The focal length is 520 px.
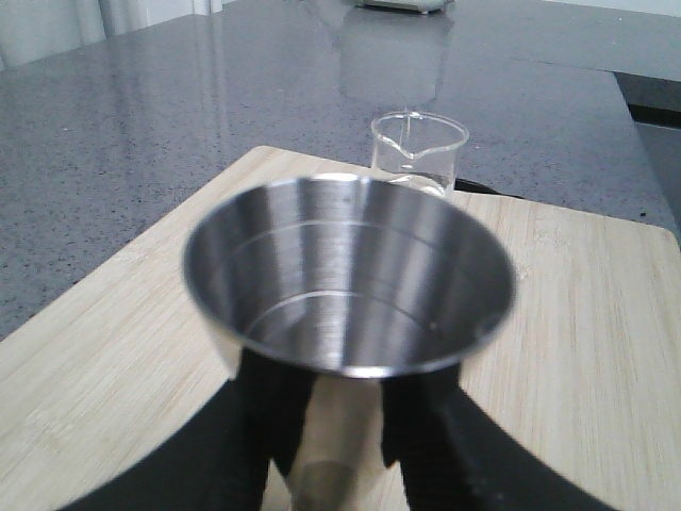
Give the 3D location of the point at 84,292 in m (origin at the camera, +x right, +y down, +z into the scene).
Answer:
(-0.115, 0.026, 0.237)

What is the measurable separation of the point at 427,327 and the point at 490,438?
1.51 inches

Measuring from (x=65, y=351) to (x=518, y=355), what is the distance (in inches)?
7.21

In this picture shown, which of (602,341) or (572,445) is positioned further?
(602,341)

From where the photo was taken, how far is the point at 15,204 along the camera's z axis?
328 millimetres

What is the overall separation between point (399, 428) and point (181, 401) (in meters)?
0.137

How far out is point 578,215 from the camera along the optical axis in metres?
0.326

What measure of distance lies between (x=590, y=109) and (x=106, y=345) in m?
0.529

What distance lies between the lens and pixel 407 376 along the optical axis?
0.205 feet

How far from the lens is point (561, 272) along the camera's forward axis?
274 millimetres

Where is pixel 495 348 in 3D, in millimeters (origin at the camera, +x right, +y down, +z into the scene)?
(66, 49, 224)

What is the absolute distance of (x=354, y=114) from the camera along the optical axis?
50.6 centimetres

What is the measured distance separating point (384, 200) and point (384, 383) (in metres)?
0.045

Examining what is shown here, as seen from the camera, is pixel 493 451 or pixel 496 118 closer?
pixel 493 451

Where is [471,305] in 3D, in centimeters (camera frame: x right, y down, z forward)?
(2.3, 1.3, 9.4)

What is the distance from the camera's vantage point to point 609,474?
0.177m

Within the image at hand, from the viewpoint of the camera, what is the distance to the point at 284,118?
484mm

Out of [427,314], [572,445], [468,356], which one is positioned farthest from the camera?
[572,445]

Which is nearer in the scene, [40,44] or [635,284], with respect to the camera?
[635,284]

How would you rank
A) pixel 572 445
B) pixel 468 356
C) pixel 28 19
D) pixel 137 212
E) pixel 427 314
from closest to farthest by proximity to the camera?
pixel 468 356 < pixel 427 314 < pixel 572 445 < pixel 137 212 < pixel 28 19

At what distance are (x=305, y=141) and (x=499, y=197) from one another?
177mm

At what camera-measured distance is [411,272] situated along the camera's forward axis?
0.353ft

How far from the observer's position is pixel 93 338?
21.4cm
